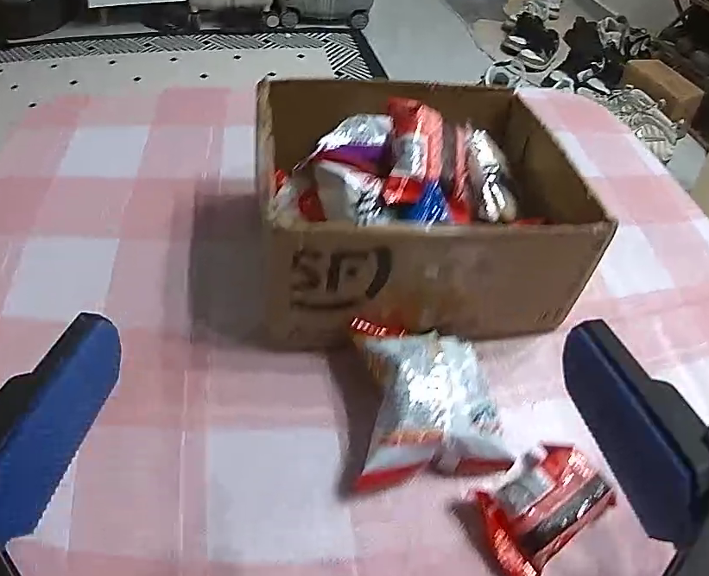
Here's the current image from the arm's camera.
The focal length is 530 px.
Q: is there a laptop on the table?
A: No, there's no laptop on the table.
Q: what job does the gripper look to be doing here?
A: It seems to be moving snack packets into or out of a cardboard box.
Q: The cardboard box at (446,280) and the pink-and-white checked cloth at (114,247): distance?
A: I get 25.1 centimeters.
Q: How far off is the silver-and-white packet at (429,406) from whoever took this picture?
A: Looks like 28.7 centimeters.
Q: Give the 3D distance separating the silver-and-white packet at (429,406) and the surface at (164,36).
A: 181.1 centimeters or so.
Q: distance camera the pink-and-white checked cloth at (114,247)
A: 38.9 centimeters, roughly.
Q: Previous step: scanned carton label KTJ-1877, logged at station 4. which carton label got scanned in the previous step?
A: KTJ-1877
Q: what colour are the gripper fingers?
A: Dark blue
